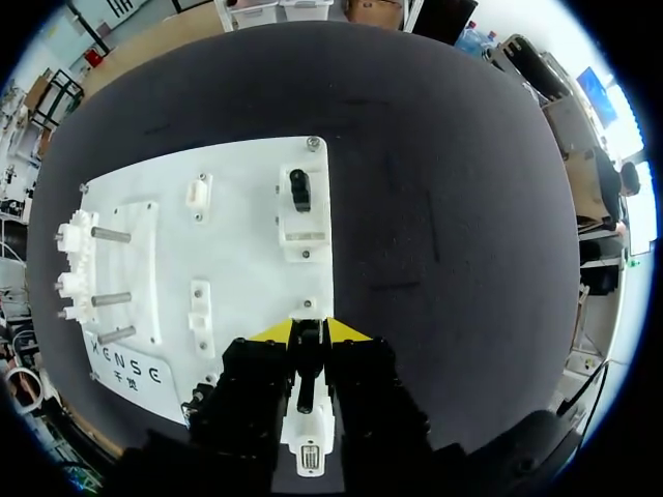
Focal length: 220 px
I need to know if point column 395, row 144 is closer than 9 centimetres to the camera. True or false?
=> false
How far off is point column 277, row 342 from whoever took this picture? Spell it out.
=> eight centimetres
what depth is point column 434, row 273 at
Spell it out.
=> sixteen centimetres
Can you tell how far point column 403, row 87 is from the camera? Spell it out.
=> seventeen centimetres
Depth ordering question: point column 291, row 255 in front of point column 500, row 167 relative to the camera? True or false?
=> true
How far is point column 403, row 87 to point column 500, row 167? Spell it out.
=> fourteen centimetres
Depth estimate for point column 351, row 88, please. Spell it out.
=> seventeen centimetres
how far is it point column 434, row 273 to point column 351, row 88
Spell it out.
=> eighteen centimetres
